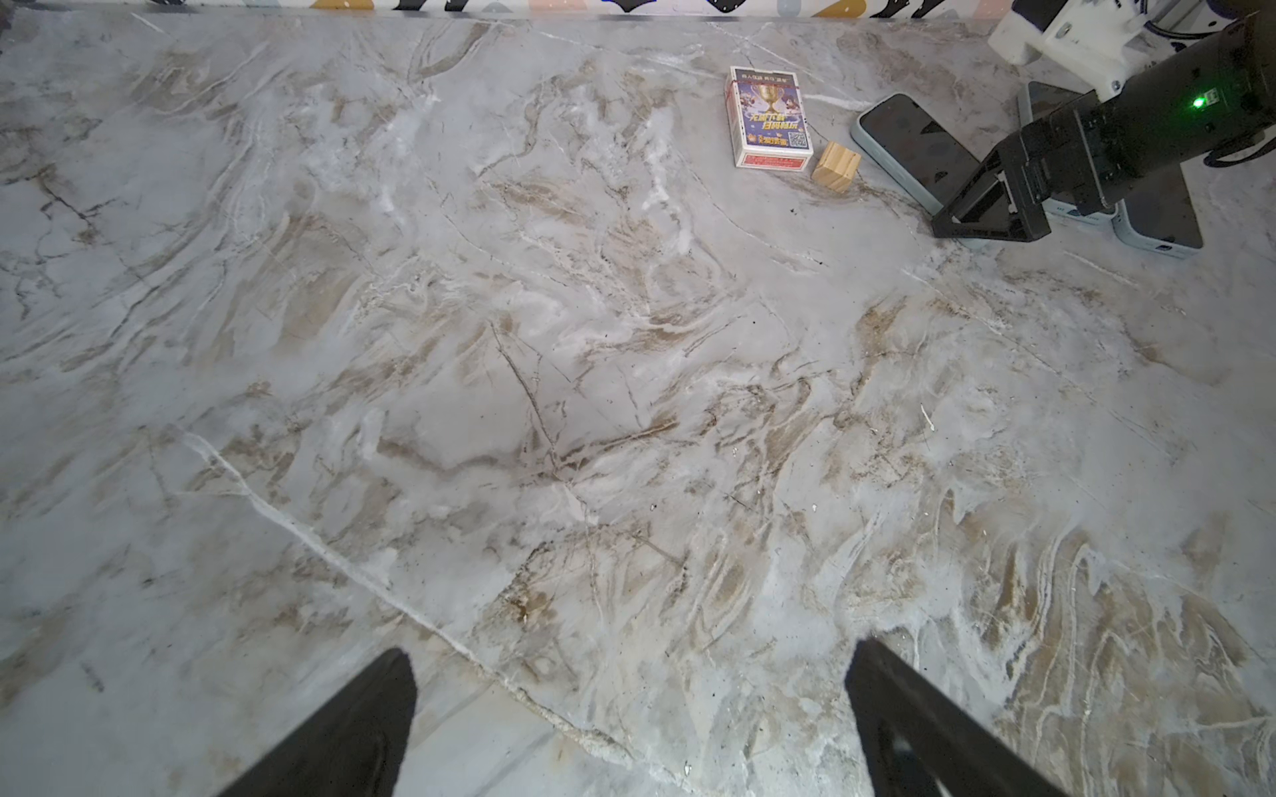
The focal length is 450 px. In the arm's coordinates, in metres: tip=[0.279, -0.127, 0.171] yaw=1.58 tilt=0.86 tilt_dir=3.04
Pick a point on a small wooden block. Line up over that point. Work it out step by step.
Small wooden block: at (839, 161)
Where the gripper would land: (589, 641)
Offset right in the picture ≈ 0.196 m
Offset up in the picture ≈ 0.333 m
Picture right, in the arm's axes = (cos(yaw), sin(yaw)) = (cos(1.58), sin(1.58)) = (-0.009, 1.000)
Picture up, in the arm's axes = (-sin(yaw), cos(yaw)) = (-1.000, -0.009)
Move = offset right · picture right + offset up · picture up = 0.196 · (-0.009, 1.000) + 0.333 · (-1.000, -0.009) = (-0.335, 0.193) m
New position = tip + move = (0.279, -0.127) + (-0.335, 0.193) = (-0.056, 0.066) m
Length of the move = √((-0.335)² + 0.193²) = 0.387 m
Lined up before moving (within 0.02 m)? 0.387 ≥ 0.02, so no
